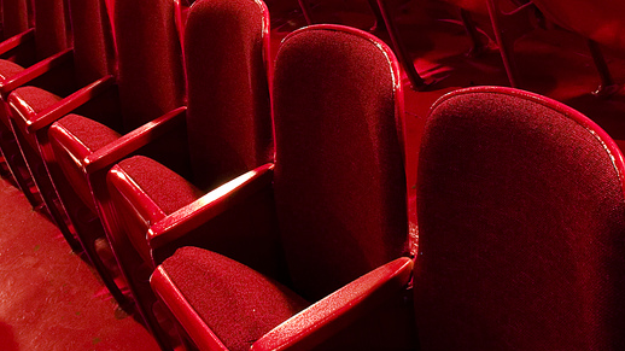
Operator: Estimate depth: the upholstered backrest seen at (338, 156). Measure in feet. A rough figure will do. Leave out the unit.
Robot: 7
